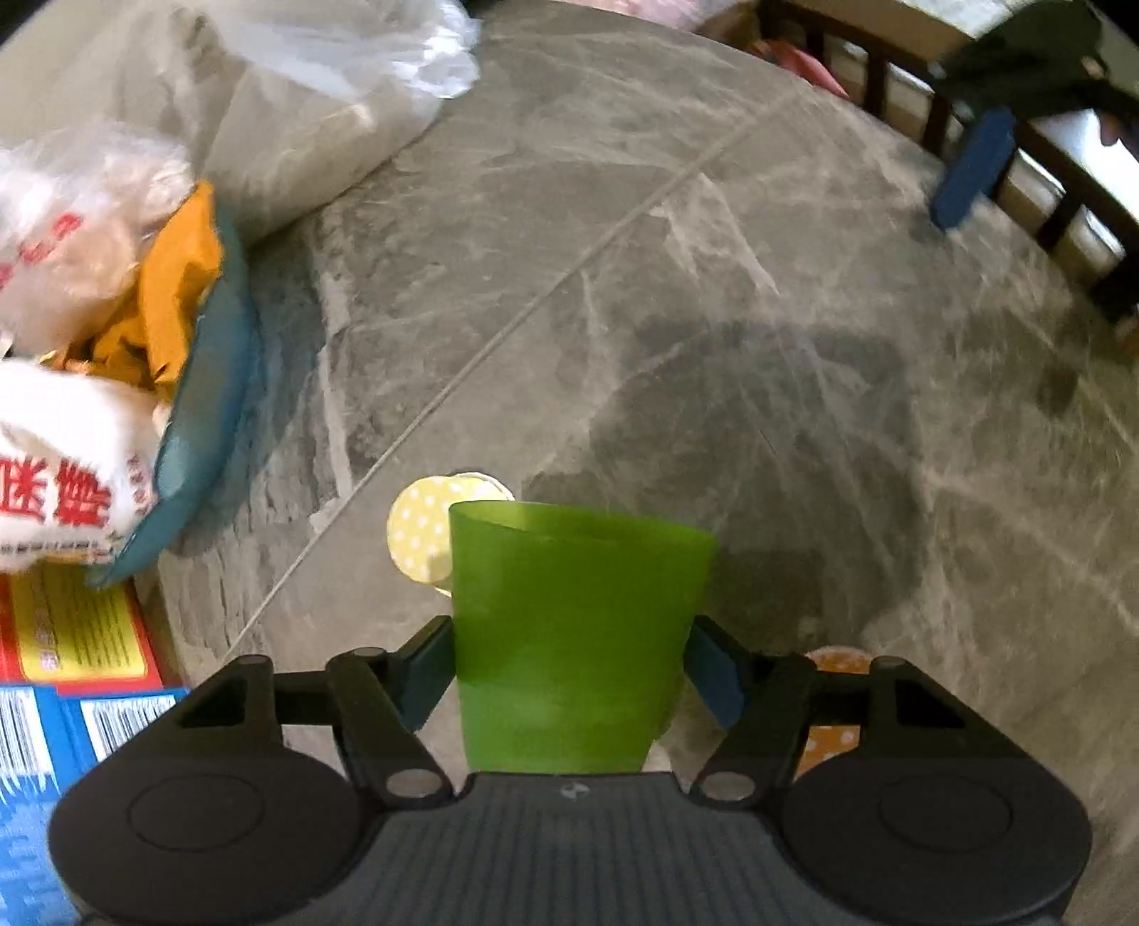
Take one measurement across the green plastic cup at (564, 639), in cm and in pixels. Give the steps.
True span ≈ 6.2 cm
Edges: (454, 634), (685, 646)
Span in pixels = sqrt((685 - 454)^2 + (646 - 634)^2) = 231 px
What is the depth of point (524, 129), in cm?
23.1
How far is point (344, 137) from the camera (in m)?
0.23
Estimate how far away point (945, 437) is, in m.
0.15
